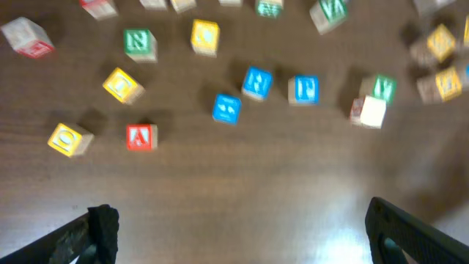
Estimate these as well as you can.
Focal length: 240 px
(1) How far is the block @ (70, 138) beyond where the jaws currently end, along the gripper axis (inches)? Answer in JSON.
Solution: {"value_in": 7.2}
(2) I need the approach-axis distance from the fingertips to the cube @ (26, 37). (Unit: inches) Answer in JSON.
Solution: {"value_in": 9.1}
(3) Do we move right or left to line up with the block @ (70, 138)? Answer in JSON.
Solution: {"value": "left"}
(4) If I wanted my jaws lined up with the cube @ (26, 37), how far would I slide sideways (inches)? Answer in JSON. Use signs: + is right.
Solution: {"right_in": -9.7}
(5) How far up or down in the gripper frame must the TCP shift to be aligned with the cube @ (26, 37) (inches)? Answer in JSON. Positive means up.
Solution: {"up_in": 2.0}
